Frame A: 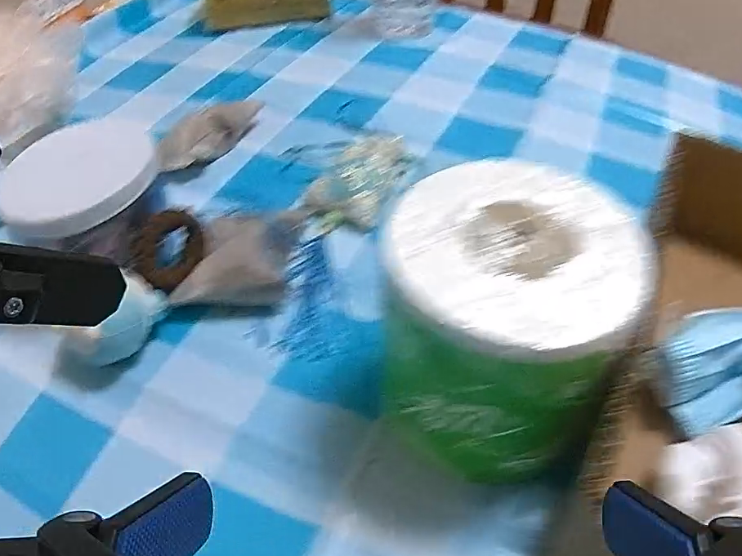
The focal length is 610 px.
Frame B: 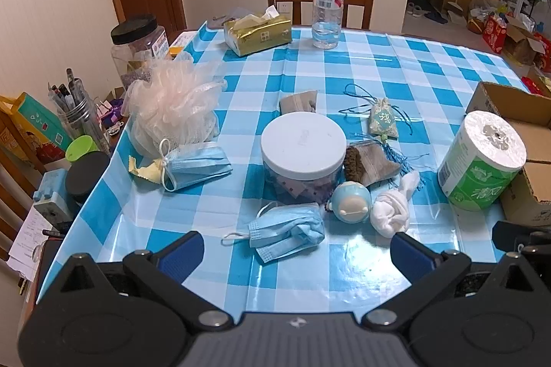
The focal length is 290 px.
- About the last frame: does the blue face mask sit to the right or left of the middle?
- left
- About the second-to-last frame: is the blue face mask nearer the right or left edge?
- right
